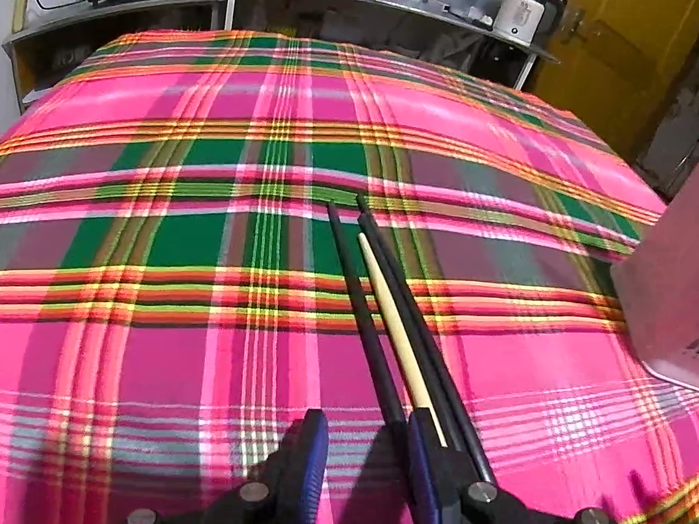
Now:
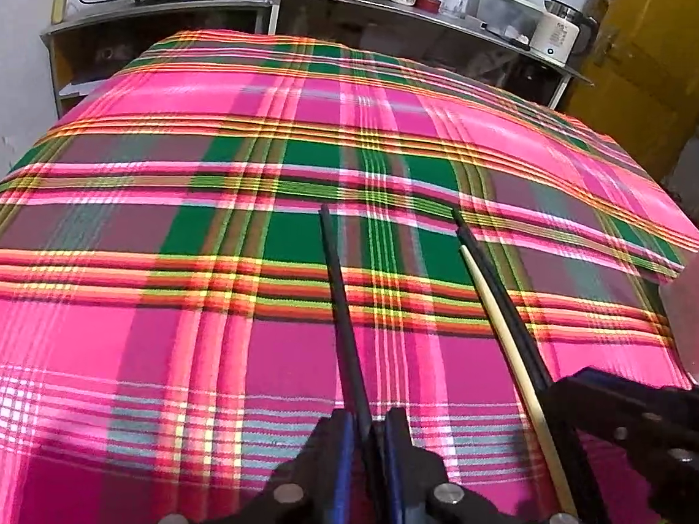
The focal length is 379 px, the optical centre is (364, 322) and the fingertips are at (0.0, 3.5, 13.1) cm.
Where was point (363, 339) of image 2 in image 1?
[233, 342]
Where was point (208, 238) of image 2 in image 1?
[102, 249]
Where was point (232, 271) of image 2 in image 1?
[116, 281]
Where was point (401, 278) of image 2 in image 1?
[283, 274]
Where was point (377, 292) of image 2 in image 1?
[253, 291]
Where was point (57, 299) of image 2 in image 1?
out of view
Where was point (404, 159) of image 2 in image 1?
[310, 147]
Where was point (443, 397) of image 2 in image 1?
[314, 400]
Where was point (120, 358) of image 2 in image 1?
[20, 371]
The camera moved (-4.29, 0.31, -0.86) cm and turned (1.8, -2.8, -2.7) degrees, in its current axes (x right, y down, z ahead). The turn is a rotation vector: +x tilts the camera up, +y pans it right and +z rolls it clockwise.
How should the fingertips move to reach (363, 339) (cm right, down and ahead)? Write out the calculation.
Same point in image 1: (233, 342)
Lens distortion: small
With the camera's turn undone = (233, 342) rotated by (-1.8, 2.8, 2.7) degrees = (252, 348)
Shift in x = 252 - 363 = -111 px
Pixels from centre = 252 - 364 = -112 px
Depth = (focal length * move right - pixels from centre * move ahead) / shift = (379 * (-4.29) - (-112) * (-0.86)) / (-111) = (-1625.91 - 96.32) / (-111) = -1722.23 / (-111) = 15.5 cm
Right of the camera = (x - centre x) * depth / focal length = (363 - 364) * 15.5 / 379 = 0.0 cm
Down from the camera = (y - centre y) * depth / focal length = (339 - 322) * 15.5 / 379 = 0.7 cm
Offset = (right, down, depth) - fingertips = (0.0, 0.7, 15.5) - (0.0, 3.5, 13.1) = (0.0, -2.8, 2.4) cm
Would closing now pinch that exact spot? no
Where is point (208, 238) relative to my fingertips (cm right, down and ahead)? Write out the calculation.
Same point in image 1: (102, 249)
Lens distortion: too large to triangulate
Depth ~ 15.9 cm
Right of the camera ~ -7.1 cm
Down from the camera ~ -3.8 cm
Offset = (right, down, depth) - fingertips = (-7.1, -3.8, 15.9) - (0.0, 3.5, 13.1) = (-7.1, -7.3, 2.8) cm
Would closing now pinch that exact spot? no
